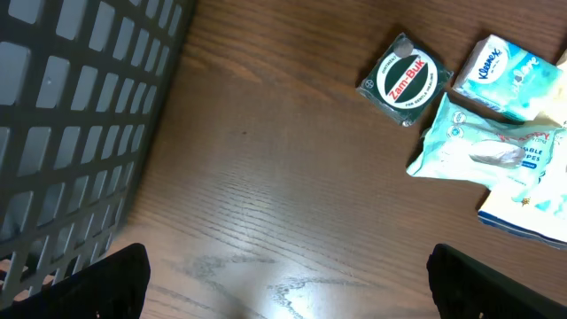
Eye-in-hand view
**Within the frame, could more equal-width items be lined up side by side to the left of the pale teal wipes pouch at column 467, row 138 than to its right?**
yes

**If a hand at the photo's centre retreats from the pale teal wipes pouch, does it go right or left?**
left

